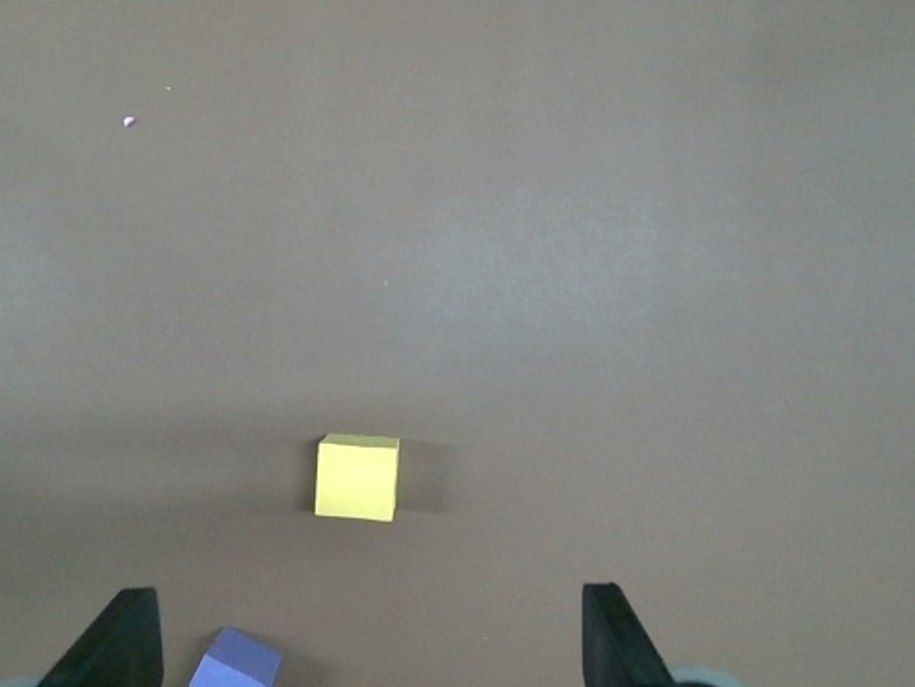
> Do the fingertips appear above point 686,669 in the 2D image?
Yes.
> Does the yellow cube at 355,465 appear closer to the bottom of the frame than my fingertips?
No.
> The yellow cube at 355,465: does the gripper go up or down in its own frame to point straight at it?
Down.
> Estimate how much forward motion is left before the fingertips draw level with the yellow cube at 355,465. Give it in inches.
16.1 inches.
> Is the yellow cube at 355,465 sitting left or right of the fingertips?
Left.
